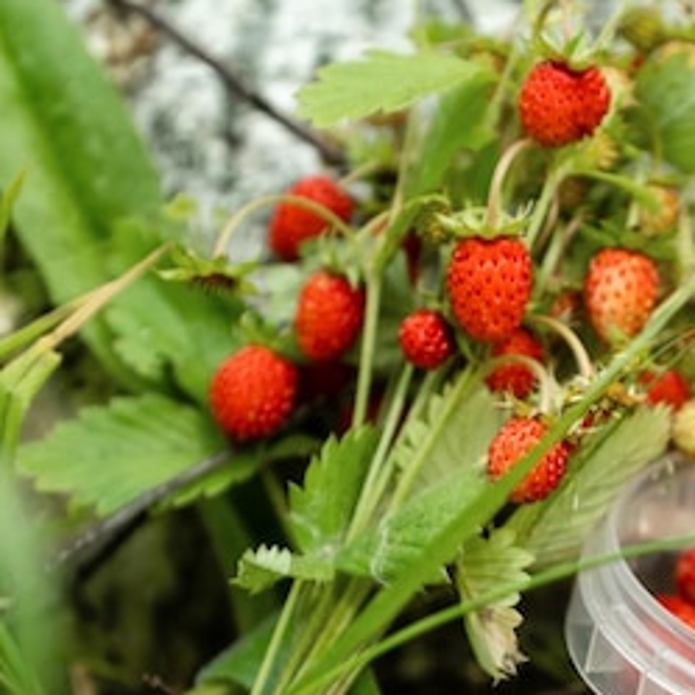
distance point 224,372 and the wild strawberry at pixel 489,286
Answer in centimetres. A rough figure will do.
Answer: 6
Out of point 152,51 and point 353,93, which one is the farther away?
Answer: point 152,51
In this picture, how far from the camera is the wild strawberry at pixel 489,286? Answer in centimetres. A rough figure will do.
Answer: 44
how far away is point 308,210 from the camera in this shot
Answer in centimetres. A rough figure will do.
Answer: 49
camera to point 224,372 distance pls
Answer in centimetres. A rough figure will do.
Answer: 47
